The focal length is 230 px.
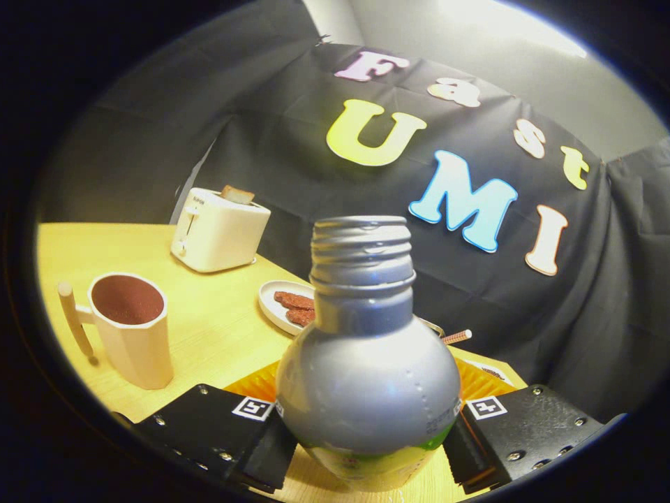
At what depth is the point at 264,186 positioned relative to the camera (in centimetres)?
76.0

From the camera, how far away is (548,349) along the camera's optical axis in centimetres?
48.6

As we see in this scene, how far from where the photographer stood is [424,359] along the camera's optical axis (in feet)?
0.201

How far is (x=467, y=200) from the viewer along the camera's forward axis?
24.92 inches

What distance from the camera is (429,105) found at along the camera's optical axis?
2.174 ft

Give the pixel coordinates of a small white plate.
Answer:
(271, 300)

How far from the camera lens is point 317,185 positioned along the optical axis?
0.723 metres

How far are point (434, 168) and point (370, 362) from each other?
760mm

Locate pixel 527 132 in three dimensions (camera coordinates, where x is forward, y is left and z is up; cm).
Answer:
(58.0, -79.1, 62.1)

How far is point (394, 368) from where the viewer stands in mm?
58

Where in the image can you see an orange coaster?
(253, 384)

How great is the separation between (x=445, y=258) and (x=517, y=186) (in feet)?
1.415

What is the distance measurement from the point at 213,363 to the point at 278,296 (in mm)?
225

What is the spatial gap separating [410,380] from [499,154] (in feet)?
3.018

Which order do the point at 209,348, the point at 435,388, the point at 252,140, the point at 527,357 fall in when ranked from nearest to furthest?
the point at 435,388, the point at 209,348, the point at 527,357, the point at 252,140

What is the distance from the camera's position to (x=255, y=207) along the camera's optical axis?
0.502 meters

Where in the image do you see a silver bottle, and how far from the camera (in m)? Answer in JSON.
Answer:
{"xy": [368, 370], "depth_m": 0.058}

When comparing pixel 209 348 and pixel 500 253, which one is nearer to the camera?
pixel 209 348

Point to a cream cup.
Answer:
(131, 328)

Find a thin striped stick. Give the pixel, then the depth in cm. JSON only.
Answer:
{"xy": [457, 337], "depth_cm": 27.0}

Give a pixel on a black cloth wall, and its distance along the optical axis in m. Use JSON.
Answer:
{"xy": [309, 168], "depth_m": 0.731}

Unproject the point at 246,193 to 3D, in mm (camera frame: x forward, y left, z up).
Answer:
(537, 229, 169)

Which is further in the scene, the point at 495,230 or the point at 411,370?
the point at 495,230
